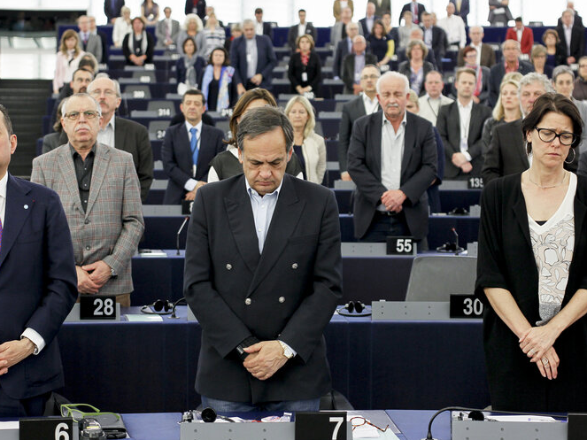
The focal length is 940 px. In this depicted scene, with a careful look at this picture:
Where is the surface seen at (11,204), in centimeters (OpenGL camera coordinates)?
(-80, 4, -267)

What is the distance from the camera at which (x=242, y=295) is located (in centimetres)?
253

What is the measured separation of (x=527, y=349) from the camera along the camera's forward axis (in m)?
2.59

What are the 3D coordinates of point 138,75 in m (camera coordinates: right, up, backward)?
(-2.09, 1.95, -12.68)

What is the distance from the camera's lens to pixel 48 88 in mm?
13505

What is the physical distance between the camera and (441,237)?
5.76 meters

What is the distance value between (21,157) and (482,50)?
584 cm

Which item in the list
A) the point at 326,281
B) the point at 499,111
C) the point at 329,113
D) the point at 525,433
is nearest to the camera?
the point at 525,433

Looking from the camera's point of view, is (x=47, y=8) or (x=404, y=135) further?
(x=47, y=8)

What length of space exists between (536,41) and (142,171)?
12.8 metres

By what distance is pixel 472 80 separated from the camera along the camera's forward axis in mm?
6710

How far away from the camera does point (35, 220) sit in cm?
268

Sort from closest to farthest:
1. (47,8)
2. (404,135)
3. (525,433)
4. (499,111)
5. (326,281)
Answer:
(525,433)
(326,281)
(404,135)
(499,111)
(47,8)

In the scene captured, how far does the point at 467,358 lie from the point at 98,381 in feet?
4.57

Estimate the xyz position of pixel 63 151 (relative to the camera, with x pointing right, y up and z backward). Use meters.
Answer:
(-0.87, 0.26, -3.56)

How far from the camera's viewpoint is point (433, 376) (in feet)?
11.9

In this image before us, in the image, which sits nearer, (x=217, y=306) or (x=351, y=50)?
(x=217, y=306)

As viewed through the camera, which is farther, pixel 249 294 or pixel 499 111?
pixel 499 111

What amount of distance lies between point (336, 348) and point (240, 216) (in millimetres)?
1190

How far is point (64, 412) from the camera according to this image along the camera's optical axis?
2.53 metres

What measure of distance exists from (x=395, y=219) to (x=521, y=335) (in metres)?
2.24

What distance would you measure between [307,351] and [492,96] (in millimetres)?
7510

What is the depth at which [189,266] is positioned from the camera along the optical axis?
8.41 feet
